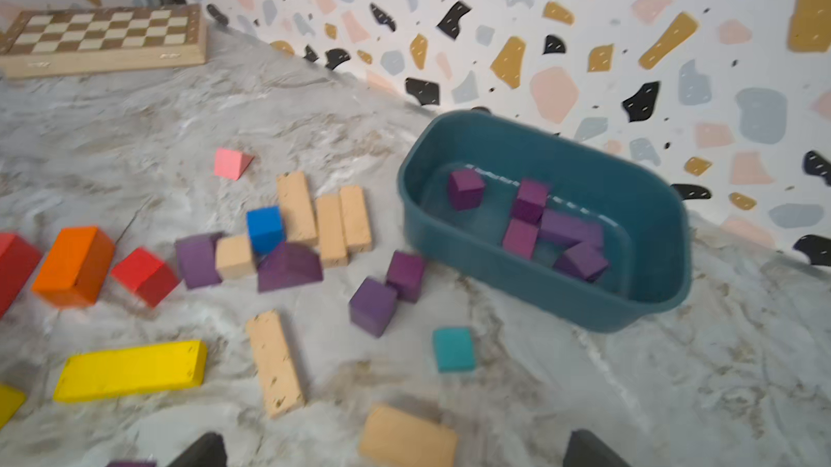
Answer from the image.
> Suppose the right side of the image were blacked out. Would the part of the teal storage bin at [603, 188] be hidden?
Yes.
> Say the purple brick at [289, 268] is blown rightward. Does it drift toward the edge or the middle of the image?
The middle.
